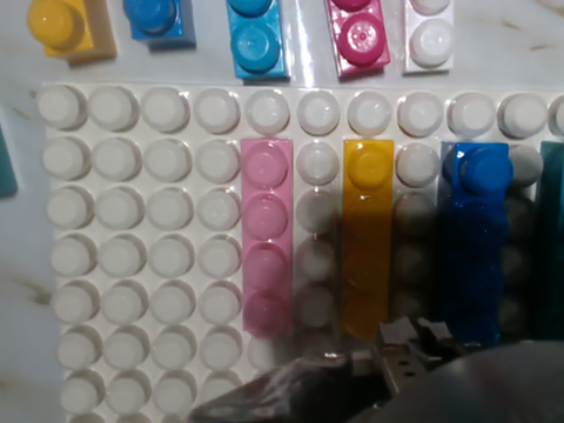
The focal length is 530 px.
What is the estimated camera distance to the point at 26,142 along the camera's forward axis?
38.2cm

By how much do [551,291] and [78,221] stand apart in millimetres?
298

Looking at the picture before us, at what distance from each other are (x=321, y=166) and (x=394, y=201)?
0.179 feet

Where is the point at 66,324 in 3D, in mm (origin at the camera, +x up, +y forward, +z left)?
(-75, 362, 141)

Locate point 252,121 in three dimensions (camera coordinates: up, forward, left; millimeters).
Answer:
(55, 330, 18)

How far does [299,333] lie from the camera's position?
1.185 feet

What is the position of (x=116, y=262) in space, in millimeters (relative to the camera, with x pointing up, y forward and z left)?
(-33, 353, 106)

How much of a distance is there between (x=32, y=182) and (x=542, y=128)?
0.345 meters

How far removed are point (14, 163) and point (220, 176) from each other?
0.153 meters

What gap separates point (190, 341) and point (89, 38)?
0.203 metres

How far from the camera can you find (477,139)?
33.5 centimetres

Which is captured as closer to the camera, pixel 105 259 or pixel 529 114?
pixel 529 114

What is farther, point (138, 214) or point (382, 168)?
point (138, 214)

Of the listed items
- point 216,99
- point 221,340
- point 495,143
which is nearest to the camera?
point 495,143

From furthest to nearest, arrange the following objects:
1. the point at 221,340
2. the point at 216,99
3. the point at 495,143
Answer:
the point at 221,340
the point at 216,99
the point at 495,143

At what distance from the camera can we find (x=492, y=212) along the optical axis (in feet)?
0.978

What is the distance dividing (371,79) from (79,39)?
0.603ft

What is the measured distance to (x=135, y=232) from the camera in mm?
362

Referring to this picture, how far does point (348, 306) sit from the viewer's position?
344 mm

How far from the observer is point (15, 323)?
406 mm

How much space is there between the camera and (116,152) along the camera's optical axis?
337mm

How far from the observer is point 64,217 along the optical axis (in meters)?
0.346
